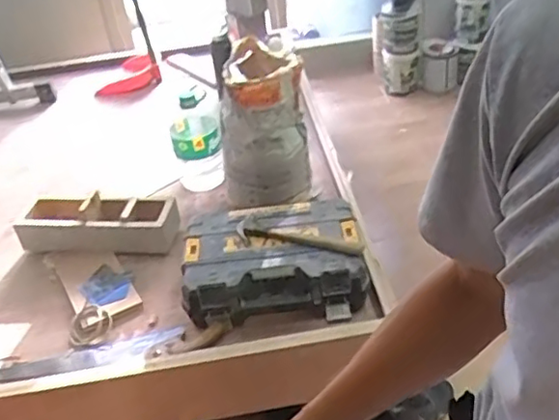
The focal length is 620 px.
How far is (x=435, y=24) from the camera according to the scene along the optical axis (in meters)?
2.595

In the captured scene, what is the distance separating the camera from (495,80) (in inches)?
11.95

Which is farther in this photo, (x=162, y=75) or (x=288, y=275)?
(x=162, y=75)

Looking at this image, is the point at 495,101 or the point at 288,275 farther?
the point at 288,275

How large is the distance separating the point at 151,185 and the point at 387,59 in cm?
112.1

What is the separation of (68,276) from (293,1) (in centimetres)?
171.1

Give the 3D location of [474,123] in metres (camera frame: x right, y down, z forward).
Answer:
(0.115, -0.051, 0.362)

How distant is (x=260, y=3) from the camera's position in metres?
2.003

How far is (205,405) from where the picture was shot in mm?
1350

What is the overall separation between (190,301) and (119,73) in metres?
0.849

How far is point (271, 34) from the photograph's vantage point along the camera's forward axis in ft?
7.618

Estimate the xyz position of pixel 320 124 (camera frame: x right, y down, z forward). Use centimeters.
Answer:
(12.6, -26.7, 191.4)

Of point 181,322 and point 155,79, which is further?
point 155,79

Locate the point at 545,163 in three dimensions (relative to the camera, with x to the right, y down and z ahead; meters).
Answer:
(0.119, -0.021, 0.275)

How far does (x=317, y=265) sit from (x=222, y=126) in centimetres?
47.9

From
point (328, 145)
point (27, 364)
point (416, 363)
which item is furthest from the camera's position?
point (328, 145)

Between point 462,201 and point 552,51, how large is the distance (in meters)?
0.139

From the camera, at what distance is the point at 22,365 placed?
128.5 centimetres

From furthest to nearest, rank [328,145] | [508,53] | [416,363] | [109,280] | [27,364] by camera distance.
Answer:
[328,145] > [109,280] > [27,364] > [416,363] > [508,53]

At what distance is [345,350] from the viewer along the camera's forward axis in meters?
1.323

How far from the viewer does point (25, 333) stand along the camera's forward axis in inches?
54.21

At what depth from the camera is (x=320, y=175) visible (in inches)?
69.75

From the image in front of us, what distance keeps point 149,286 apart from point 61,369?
273 millimetres
